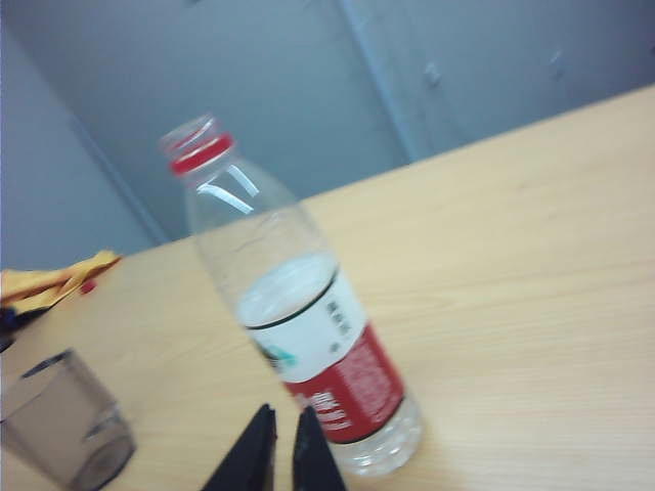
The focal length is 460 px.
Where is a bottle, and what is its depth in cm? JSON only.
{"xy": [307, 328], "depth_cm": 22.9}
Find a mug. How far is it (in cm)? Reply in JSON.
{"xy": [61, 418], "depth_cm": 36.8}
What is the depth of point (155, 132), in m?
2.359
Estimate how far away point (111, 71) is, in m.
2.240
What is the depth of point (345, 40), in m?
1.813
